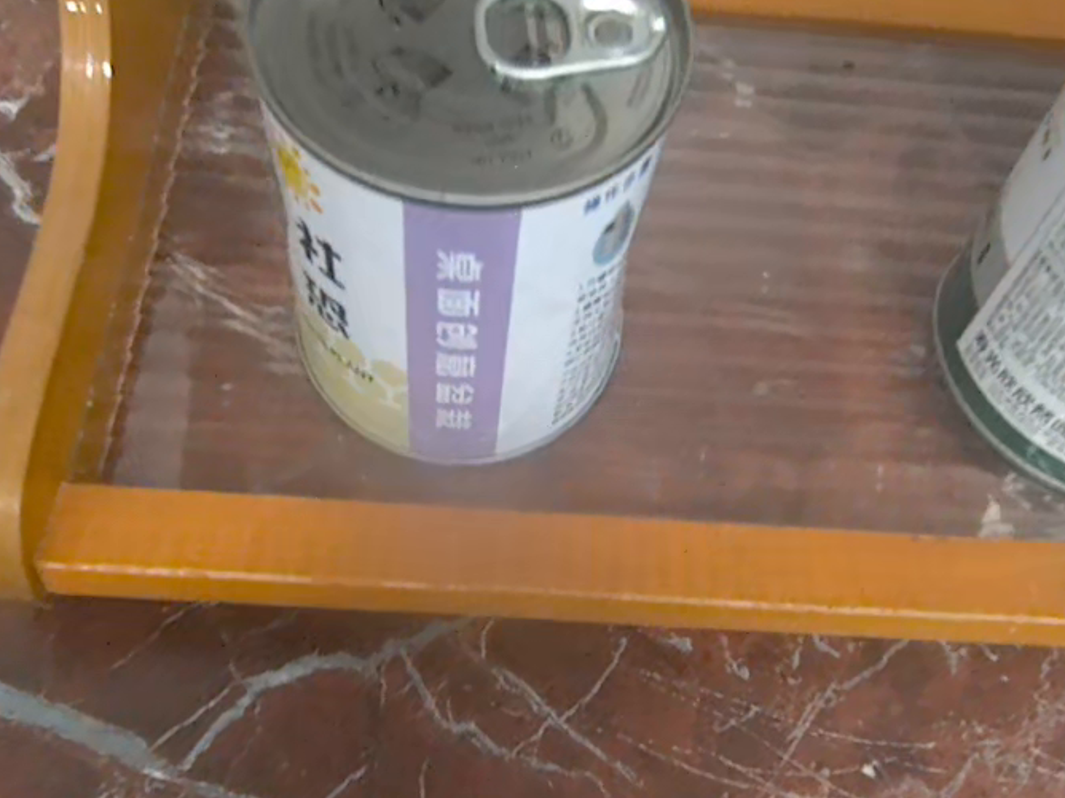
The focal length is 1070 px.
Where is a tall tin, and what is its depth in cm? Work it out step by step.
Location: (463, 16)
Endpoints: (282, 196), (665, 131)
Size in pixels = sqrt((665 - 282)**2 + (196 - 131)**2) = 388 px
Physical size ~ 6.4 cm
Depth = focal length * physical size / size in pixels = 1070 * 6.4 / 388 = 17.6 cm
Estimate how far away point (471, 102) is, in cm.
17.5
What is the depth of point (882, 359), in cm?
26.9
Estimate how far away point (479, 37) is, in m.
0.181
